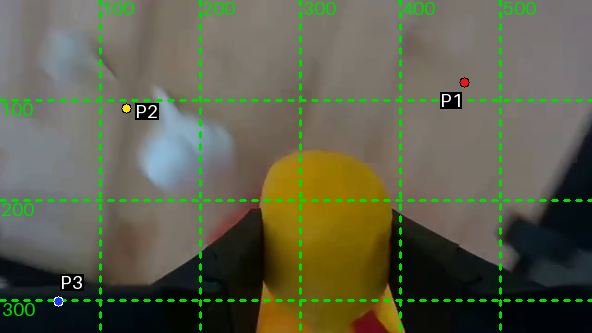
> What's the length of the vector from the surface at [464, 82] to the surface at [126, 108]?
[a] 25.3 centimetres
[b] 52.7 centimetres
a
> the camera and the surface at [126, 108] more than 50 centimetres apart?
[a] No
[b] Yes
a
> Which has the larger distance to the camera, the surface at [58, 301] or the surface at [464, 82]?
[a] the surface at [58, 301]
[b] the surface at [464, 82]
b
